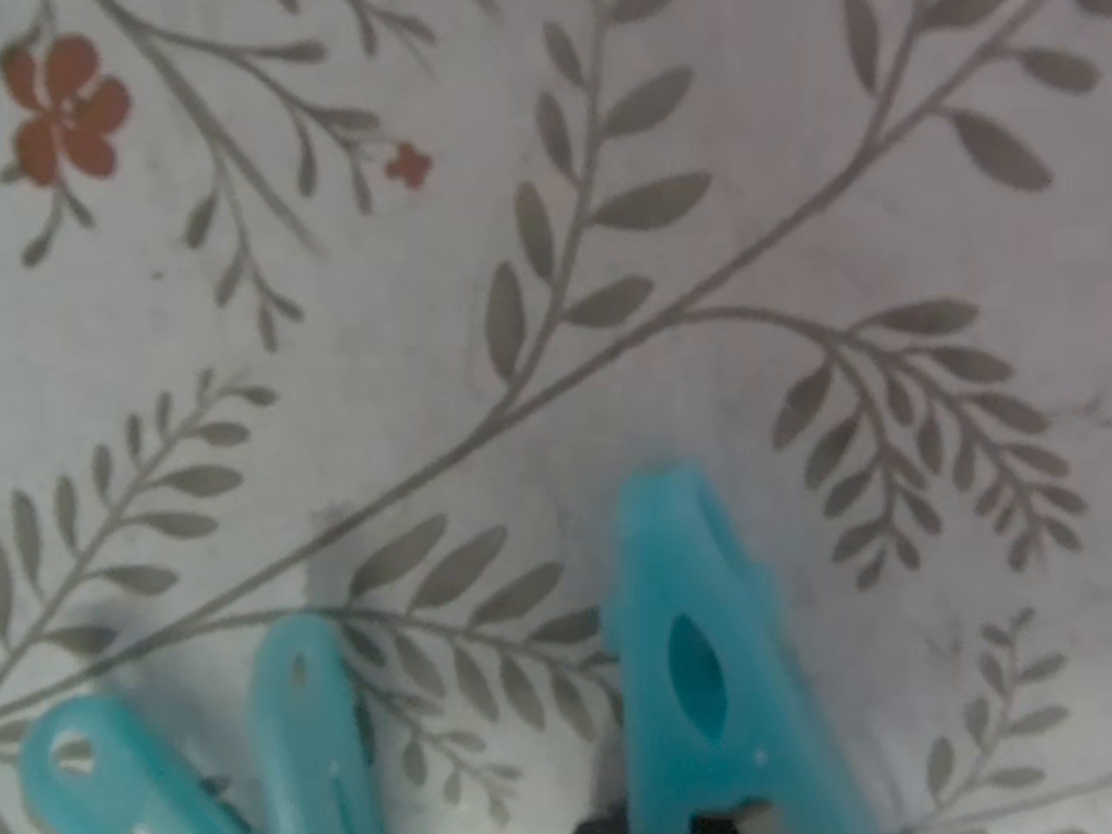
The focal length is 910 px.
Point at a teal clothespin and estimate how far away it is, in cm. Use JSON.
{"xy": [731, 741], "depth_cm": 8.9}
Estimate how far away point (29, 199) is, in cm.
8.8
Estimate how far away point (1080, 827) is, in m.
0.095
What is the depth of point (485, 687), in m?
0.096
